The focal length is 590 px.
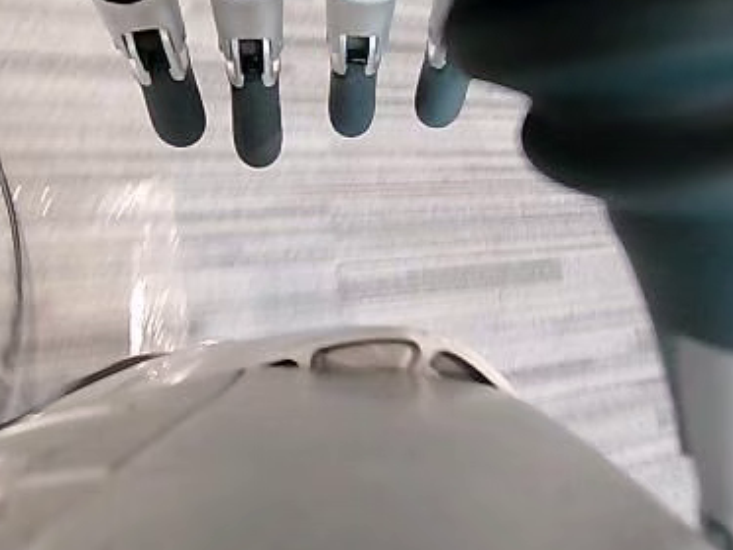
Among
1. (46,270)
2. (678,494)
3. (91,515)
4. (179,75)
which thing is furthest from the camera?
(678,494)

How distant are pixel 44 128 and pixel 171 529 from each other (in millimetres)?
535

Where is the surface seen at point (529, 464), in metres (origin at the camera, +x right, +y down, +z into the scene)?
(0.017, 0.020, 0.068)

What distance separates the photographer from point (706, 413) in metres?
0.059

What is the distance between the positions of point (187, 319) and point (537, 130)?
498 mm

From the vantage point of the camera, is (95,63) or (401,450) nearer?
(401,450)

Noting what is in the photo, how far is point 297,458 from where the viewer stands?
0.068 metres

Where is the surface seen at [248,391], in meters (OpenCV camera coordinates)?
(-0.019, 0.019, 0.096)

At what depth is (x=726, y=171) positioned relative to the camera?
1.77 inches

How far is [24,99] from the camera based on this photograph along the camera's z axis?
486 millimetres

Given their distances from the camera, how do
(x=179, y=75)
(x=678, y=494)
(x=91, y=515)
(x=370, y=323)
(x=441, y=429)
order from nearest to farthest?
(x=91, y=515)
(x=441, y=429)
(x=179, y=75)
(x=370, y=323)
(x=678, y=494)

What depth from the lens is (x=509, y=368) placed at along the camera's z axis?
687 mm

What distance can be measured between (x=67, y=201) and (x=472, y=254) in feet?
1.406

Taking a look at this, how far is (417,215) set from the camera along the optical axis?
65.8 cm

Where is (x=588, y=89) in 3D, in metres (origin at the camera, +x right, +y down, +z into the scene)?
(0.021, -0.018, 0.058)

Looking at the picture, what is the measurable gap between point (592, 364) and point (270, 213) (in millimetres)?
430

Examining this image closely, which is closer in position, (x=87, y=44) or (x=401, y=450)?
(x=401, y=450)

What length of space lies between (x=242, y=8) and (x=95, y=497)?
0.318ft

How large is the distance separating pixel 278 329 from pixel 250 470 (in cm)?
50.5

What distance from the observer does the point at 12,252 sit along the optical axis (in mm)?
469

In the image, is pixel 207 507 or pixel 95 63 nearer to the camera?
pixel 207 507

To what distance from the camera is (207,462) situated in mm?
66

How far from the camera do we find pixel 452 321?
0.659 m
